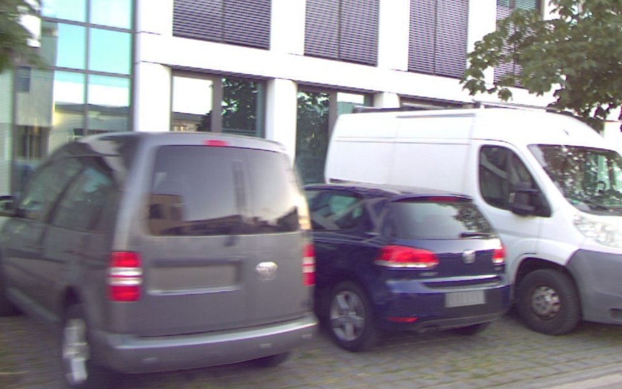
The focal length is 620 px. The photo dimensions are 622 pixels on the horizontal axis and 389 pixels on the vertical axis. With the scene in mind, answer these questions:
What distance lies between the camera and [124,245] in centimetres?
383

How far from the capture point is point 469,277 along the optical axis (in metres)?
5.64

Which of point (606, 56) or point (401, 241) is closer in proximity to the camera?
point (401, 241)

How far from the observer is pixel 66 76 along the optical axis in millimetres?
10370

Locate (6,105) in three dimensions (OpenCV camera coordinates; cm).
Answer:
(-499, -139, 992)

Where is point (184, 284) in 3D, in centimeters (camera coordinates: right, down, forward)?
(-81, 55, 392)

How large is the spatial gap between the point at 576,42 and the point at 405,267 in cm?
462

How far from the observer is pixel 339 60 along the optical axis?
42.6ft

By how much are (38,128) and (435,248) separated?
31615mm

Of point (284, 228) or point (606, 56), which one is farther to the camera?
point (606, 56)

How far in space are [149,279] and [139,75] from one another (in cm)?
758

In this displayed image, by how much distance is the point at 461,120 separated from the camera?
791 centimetres

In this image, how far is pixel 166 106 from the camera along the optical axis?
11.3 m

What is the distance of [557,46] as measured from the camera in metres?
8.43

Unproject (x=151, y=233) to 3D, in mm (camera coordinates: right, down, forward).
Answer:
(-1011, 238, 3897)

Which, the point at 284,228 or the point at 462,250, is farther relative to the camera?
the point at 462,250

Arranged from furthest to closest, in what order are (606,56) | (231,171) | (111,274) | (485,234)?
(606,56) → (485,234) → (231,171) → (111,274)

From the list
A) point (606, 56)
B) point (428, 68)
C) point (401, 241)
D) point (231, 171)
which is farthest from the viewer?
point (428, 68)

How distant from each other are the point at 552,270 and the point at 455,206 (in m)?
1.63

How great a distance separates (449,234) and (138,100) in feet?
22.7

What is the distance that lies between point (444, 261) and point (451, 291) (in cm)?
26

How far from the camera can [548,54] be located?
810 centimetres

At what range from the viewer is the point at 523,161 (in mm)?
7031
